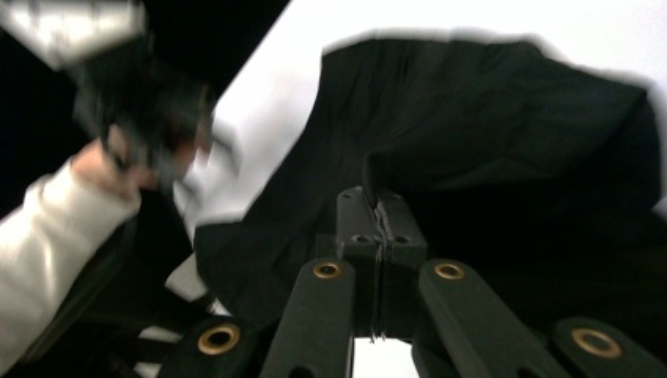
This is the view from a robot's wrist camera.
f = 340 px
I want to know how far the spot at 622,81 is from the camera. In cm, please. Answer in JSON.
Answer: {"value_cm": 16.5}
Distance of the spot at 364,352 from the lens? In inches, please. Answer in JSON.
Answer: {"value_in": 7.9}
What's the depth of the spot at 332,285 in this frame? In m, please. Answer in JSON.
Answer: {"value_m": 0.067}
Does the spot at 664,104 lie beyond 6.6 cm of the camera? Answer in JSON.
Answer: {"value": true}
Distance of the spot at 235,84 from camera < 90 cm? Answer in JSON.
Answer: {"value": true}
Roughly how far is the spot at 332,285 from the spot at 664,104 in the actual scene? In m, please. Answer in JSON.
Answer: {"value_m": 0.177}
